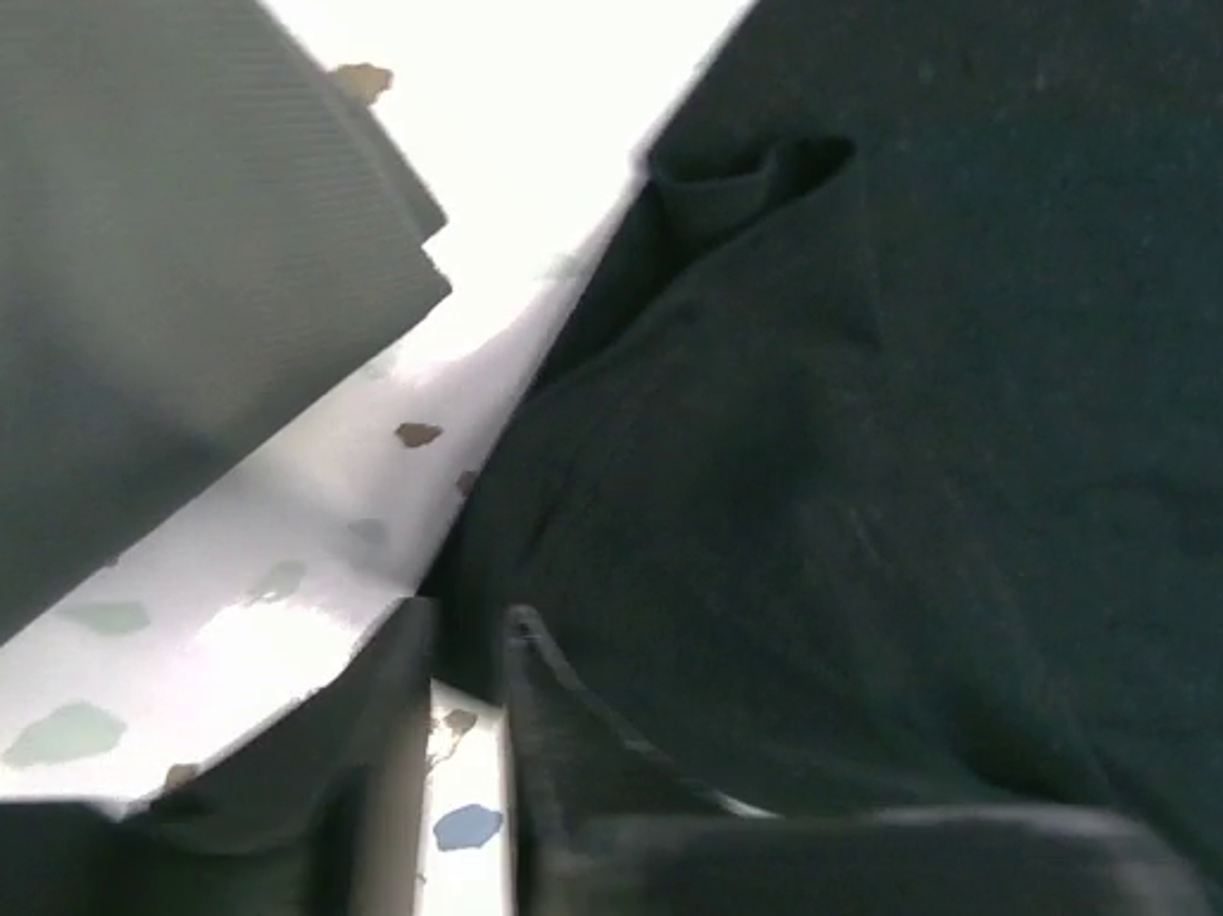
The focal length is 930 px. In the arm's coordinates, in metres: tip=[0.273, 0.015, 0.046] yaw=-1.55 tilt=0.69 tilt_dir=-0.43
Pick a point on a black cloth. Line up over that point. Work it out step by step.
Black cloth: pixel (867, 491)
Where the gripper would land: (404, 549)
Error right in the picture ≈ 0.108 m
Error up in the picture ≈ 0.004 m
Picture right, in the arm's axes = (cos(yaw), sin(yaw)) = (cos(-1.55), sin(-1.55)) = (0.021, -1.000)
Picture up, in the arm's axes = (-sin(yaw), cos(yaw)) = (1.000, 0.021)
Move = error right × picture right + error up × picture up = 0.108 × (0.021, -1.000) + 0.004 × (1.000, 0.021) = (0.006, -0.108) m
Goal = tip + move = (0.273, 0.015) + (0.006, -0.108) = (0.279, -0.093) m
Length of the move = √(0.006² + (-0.108)²) = 0.108 m
Already lined up (within 0.02 m)? 0.108 ≥ 0.02, so no
